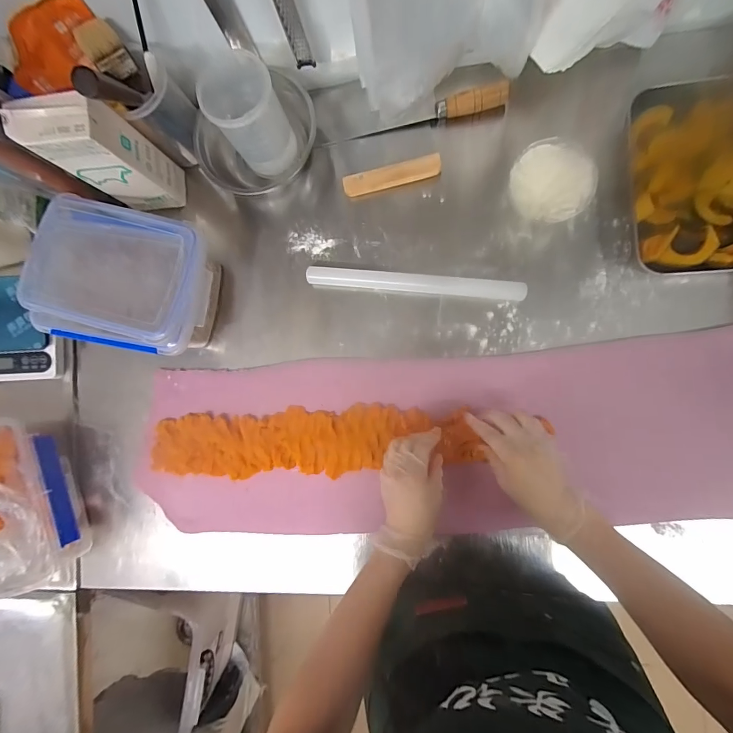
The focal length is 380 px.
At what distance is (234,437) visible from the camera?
0.589 meters

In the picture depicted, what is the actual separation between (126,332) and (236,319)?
0.165 meters

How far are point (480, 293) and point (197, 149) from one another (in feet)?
1.577

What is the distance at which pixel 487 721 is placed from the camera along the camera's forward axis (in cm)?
27.0

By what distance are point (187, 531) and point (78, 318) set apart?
0.366 meters

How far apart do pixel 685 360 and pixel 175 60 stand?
84.2 cm

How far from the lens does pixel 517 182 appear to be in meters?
0.520

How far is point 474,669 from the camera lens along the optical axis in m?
0.384

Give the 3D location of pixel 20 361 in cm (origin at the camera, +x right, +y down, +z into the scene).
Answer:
(-57.2, -0.8, 62.1)

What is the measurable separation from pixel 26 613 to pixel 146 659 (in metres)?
0.829

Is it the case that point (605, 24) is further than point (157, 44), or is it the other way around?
point (157, 44)

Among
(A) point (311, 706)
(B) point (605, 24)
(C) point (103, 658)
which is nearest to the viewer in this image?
(A) point (311, 706)

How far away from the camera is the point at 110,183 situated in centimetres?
54.3

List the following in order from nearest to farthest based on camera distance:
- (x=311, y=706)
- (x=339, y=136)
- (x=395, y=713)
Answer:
(x=311, y=706), (x=395, y=713), (x=339, y=136)

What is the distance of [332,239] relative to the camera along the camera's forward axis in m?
0.596

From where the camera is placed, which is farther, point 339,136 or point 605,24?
point 339,136

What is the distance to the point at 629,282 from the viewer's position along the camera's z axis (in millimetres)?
531

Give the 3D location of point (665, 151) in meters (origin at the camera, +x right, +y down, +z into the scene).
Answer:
(0.396, -0.284, 0.497)

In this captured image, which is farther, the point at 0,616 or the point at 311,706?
the point at 0,616

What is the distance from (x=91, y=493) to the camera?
2.093 feet

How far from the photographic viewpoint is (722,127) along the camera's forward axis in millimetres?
482

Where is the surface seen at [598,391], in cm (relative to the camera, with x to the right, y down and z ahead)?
(32.8, 3.6, 53.0)

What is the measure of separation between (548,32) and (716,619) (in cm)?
66.2
